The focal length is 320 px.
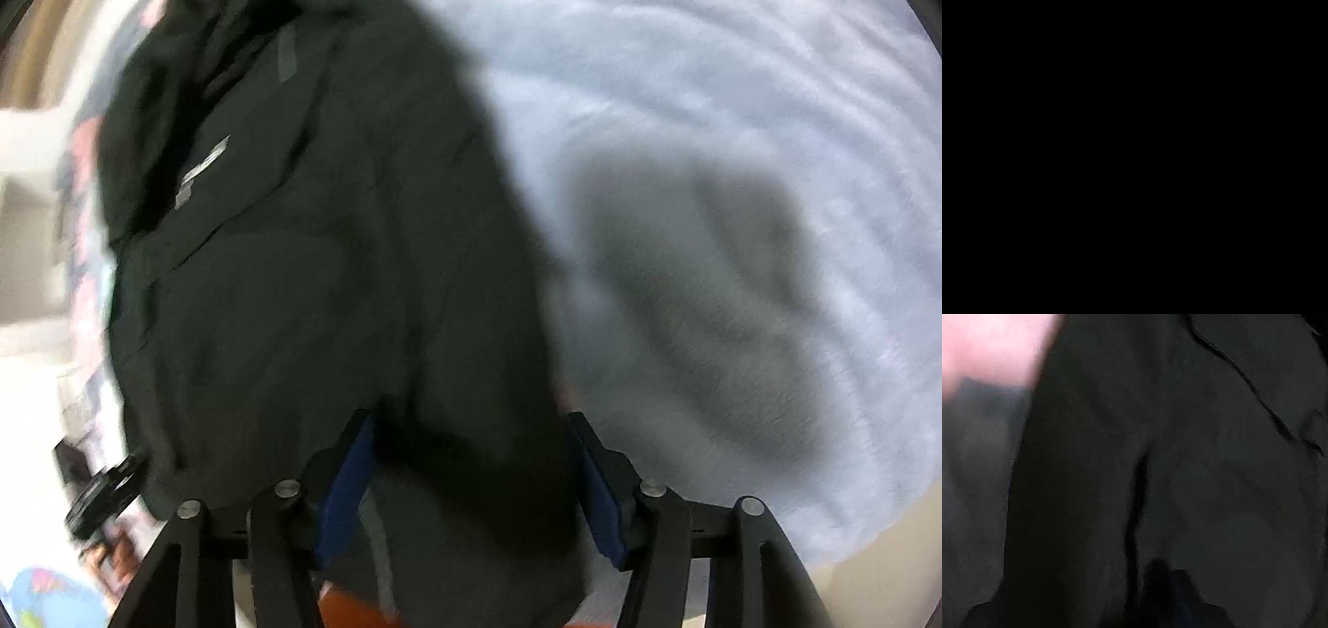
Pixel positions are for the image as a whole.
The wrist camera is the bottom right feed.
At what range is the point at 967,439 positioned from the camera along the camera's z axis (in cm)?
10.2

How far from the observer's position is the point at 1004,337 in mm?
111

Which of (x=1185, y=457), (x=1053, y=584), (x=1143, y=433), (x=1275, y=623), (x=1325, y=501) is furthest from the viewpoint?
(x=1325, y=501)

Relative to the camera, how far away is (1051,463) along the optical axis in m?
0.10

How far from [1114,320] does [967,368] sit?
59mm

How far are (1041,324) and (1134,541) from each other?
94 mm

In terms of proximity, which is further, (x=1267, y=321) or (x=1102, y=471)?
(x=1267, y=321)

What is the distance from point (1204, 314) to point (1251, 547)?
0.12 m

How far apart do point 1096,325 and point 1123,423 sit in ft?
0.13

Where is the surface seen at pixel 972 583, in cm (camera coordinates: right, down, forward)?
(-5.6, 3.8, 9.8)

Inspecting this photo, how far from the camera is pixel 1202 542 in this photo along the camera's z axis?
0.470 ft

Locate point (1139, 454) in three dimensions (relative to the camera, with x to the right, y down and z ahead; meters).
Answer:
(0.002, -0.006, 0.116)

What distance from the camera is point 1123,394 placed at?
11.4cm

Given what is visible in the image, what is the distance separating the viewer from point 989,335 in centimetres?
10.8

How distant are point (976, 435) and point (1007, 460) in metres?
0.01

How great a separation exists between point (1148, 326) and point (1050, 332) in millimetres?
39

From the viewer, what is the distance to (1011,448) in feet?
0.36

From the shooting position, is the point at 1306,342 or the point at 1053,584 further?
the point at 1306,342

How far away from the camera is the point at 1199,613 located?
8.9cm

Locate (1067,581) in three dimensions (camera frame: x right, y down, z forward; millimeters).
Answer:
(-20, 33, 94)

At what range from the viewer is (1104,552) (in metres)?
0.10

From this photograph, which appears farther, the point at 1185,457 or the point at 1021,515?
the point at 1185,457

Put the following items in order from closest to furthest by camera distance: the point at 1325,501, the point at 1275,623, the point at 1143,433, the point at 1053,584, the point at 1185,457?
the point at 1053,584 < the point at 1143,433 < the point at 1185,457 < the point at 1275,623 < the point at 1325,501
